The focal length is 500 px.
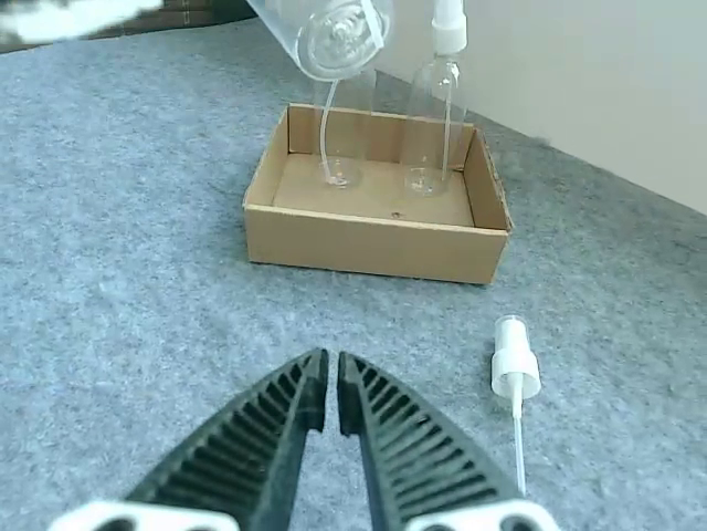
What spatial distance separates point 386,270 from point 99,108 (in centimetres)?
31.8

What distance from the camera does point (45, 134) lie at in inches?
15.76

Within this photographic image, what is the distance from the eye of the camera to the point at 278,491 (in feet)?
0.283

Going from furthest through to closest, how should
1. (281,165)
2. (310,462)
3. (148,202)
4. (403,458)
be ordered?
1. (281,165)
2. (148,202)
3. (310,462)
4. (403,458)

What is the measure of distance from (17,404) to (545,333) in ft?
0.877

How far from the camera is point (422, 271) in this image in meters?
0.307

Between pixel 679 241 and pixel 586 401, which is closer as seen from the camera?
pixel 586 401

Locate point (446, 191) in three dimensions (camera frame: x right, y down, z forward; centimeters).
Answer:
(6.3, -5.8, 39.3)

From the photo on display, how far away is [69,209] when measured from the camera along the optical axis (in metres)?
0.330

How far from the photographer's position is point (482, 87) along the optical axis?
1.679 ft

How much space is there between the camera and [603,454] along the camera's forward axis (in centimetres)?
23.1

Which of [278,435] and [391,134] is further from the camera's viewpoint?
[391,134]

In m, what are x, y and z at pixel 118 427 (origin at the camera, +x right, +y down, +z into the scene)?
(-0.108, 0.070, 0.217)

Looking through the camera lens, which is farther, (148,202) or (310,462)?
(148,202)

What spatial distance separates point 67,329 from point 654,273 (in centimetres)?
36.0

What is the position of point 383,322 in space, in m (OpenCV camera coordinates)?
(0.010, 0.032, 0.281)

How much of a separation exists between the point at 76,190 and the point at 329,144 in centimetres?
17.9

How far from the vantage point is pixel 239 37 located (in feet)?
2.096

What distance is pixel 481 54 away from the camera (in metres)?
0.499

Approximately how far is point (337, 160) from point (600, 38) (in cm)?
24.7

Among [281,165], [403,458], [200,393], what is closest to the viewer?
[403,458]

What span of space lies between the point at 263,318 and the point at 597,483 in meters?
0.180

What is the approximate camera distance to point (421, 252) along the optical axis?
0.972 feet
